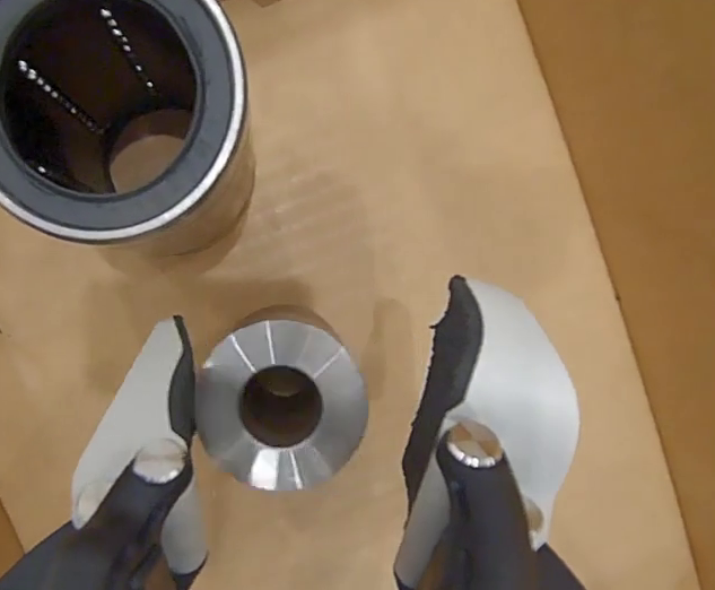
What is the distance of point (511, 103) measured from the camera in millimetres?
160

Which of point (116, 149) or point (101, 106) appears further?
point (116, 149)

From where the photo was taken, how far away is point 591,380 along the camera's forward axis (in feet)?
0.552

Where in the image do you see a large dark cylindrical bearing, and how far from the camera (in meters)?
[97, 87], 0.118 meters

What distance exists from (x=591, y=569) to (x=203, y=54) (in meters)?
0.183

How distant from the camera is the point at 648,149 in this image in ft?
0.425

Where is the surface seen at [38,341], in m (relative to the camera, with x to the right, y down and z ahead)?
(-0.096, 0.014, 0.151)

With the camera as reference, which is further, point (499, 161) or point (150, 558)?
point (499, 161)

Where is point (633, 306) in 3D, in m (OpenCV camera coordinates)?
(0.076, 0.003, 0.158)

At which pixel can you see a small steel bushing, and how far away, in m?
(282, 409), 0.113 m

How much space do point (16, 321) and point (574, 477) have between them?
0.580ft

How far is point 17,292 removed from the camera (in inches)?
5.90

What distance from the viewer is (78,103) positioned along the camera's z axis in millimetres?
116

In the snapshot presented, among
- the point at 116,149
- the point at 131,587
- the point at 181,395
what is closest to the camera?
the point at 131,587

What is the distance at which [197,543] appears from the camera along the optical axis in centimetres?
8.8

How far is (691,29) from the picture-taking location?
10.8 cm

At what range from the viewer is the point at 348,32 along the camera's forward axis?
0.510ft

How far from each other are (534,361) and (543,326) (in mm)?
70
